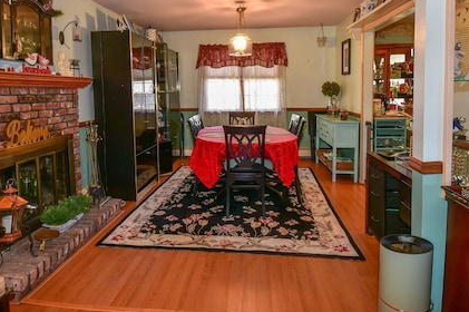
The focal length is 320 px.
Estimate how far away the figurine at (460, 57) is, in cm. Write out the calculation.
Edge pixels: (459, 41), (459, 76)
Real size ~ 17.7 cm
Size in the image = 76 - 41 = 35 px
Distance = focal length * real size / size in the image = 320 * 17.7 / 35 = 161.8 cm
